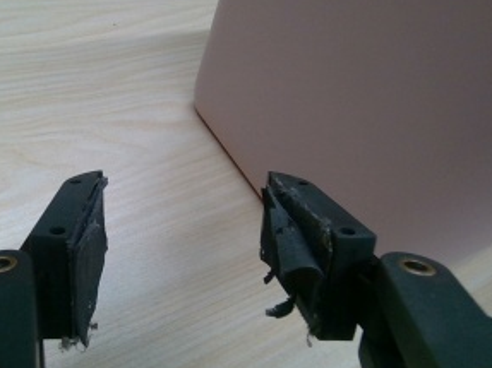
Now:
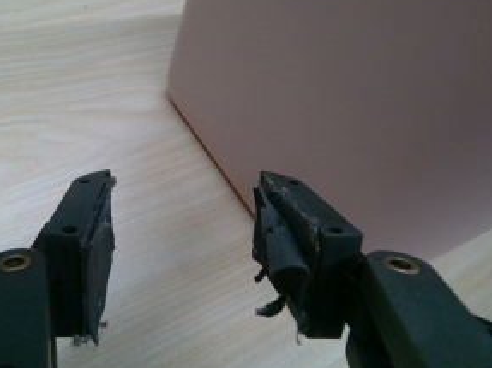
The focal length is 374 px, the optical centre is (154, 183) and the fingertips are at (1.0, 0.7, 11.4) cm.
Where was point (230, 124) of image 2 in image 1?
[256, 134]
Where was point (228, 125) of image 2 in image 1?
[254, 136]
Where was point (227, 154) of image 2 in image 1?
[252, 163]
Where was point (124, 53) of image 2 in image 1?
[152, 68]
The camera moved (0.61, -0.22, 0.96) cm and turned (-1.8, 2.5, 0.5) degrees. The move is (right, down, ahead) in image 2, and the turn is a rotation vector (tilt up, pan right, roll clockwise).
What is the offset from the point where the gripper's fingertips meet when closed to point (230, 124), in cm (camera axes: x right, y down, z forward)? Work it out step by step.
In image 1: (256, 134)
Lens distortion: small
With the camera's turn undone = (256, 134) rotated by (1.8, -2.5, -0.5) degrees = (239, 122)
Shift in x = 239 − 230 = 9 px, too small to triangulate
Depth by eye ≈ 16.8 cm
Right of the camera = (x − centre x) × depth ÷ focal length = (230 − 154) × 16.8 ÷ 374 = 3.4 cm
Down from the camera = (y − centre y) × depth ÷ focal length = (124 − 183) × 16.8 ÷ 374 = -2.7 cm
From the fingertips = (right, down, depth) − fingertips = (3.4, -2.7, 16.8) − (1.0, 0.7, 11.4) = (2.4, -3.4, 5.4) cm
Is that point where the fingertips would close? no
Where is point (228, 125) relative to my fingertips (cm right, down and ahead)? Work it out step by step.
In image 1: (254, 136)
Lens distortion: small
With the camera's turn undone = (254, 136) rotated by (1.8, -2.5, -0.5) degrees = (237, 124)
Shift in x = 237 − 228 = 9 px, too small to triangulate
Depth by eye ≈ 16.9 cm
Right of the camera = (x − centre x) × depth ÷ focal length = (228 − 154) × 16.9 ÷ 374 = 3.3 cm
Down from the camera = (y − centre y) × depth ÷ focal length = (125 − 183) × 16.9 ÷ 374 = -2.6 cm
From the fingertips = (right, down, depth) − fingertips = (3.3, -2.6, 16.9) − (1.0, 0.7, 11.4) = (2.3, -3.3, 5.5) cm
Is that point where the fingertips would close? no
